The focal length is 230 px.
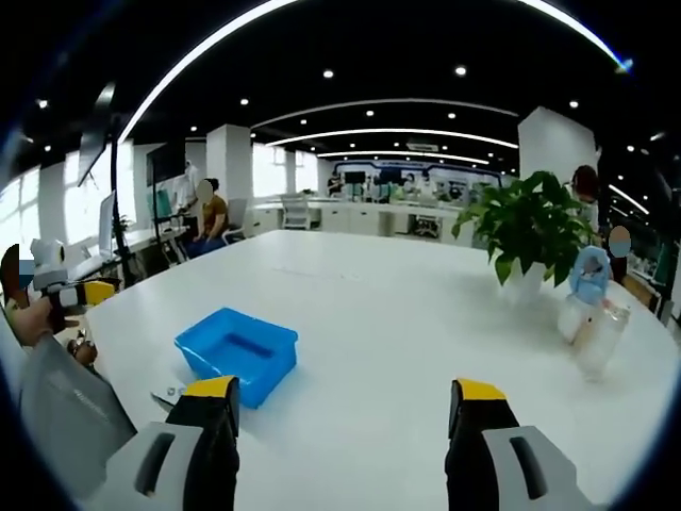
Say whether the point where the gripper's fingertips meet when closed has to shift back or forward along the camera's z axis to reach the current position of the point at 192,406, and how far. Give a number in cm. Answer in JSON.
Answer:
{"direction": "back", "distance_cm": 3.9}

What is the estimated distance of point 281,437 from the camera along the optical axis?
195 mm

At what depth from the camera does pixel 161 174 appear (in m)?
1.299

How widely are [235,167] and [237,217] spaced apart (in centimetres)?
194.9

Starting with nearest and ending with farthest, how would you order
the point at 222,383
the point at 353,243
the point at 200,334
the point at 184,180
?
the point at 222,383
the point at 200,334
the point at 353,243
the point at 184,180

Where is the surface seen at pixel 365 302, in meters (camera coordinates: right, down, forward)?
(0.048, 0.066, 0.492)

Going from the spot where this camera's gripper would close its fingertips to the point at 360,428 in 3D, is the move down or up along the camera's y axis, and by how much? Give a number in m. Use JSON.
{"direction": "down", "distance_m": 0.114}

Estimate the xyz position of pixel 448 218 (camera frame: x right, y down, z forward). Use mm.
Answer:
(1213, -628, 2352)

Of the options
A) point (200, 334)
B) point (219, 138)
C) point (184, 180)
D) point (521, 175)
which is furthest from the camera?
point (219, 138)

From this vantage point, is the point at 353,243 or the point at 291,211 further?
the point at 291,211

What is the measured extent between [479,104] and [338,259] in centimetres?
358.7

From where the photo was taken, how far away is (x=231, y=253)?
0.860m

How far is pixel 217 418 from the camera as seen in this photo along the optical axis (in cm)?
8.2

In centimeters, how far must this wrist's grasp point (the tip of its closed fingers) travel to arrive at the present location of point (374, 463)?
14.1

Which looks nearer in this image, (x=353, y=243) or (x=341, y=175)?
(x=353, y=243)

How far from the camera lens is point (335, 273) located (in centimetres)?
65.6

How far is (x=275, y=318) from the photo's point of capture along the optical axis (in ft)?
1.399

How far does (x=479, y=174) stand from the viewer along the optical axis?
4241 mm

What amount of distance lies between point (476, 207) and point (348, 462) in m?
0.610

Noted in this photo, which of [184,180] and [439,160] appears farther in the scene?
[439,160]

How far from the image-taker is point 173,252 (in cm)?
194.8

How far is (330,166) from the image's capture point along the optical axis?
5.339 meters

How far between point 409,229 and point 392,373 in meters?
4.595

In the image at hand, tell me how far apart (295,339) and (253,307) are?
0.741 ft

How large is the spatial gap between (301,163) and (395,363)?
5944 millimetres

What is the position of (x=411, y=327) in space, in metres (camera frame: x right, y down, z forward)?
(0.127, 0.102, 0.401)

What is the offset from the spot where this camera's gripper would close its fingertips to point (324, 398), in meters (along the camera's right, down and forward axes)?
(-0.029, 0.097, 0.128)
